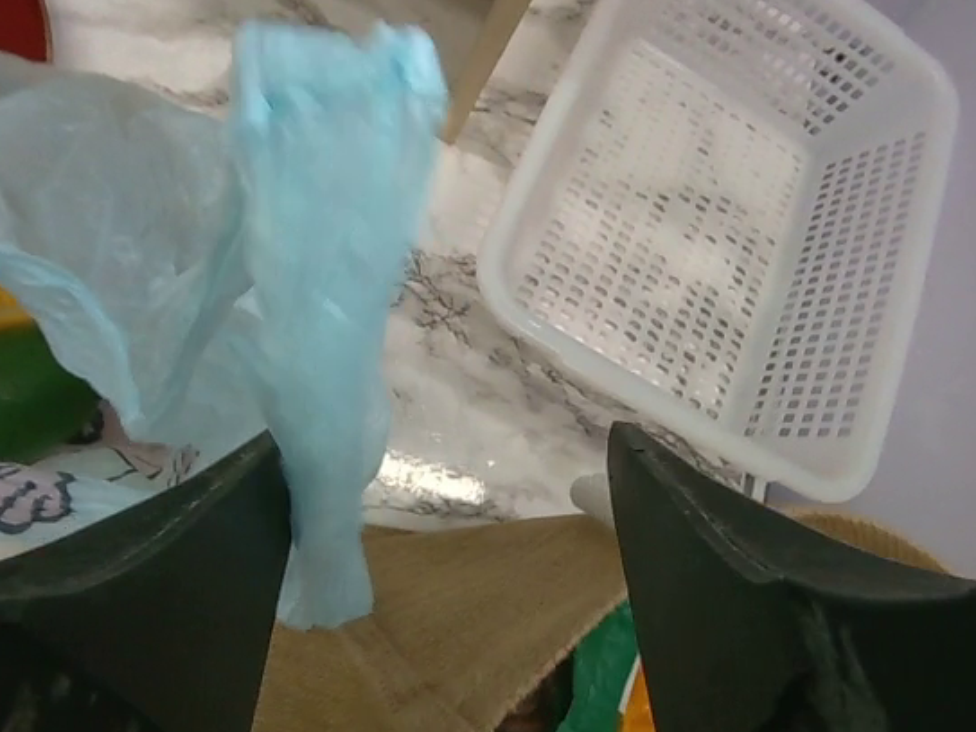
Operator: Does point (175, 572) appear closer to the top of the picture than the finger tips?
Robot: No
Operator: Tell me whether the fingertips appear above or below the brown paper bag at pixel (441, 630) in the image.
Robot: Above
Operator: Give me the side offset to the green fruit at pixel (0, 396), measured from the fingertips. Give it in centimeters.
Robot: Left: 21.9cm
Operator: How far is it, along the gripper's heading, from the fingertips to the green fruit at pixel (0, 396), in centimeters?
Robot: 11.3cm
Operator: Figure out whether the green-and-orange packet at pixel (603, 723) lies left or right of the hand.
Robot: Right
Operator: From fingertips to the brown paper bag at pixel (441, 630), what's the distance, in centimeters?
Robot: 12.0cm
